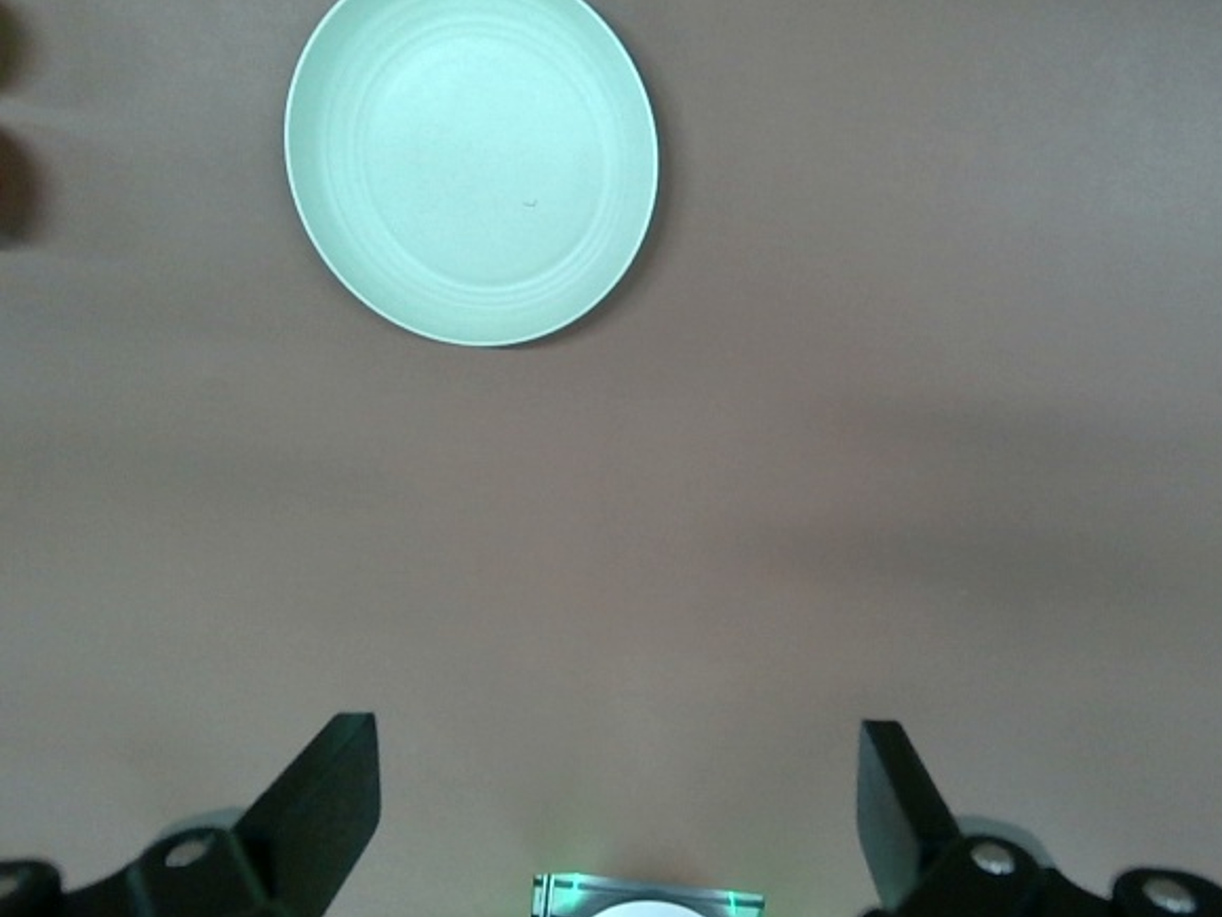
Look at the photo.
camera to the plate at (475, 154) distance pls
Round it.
around 20 in
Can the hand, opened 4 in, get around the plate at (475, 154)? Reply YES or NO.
NO
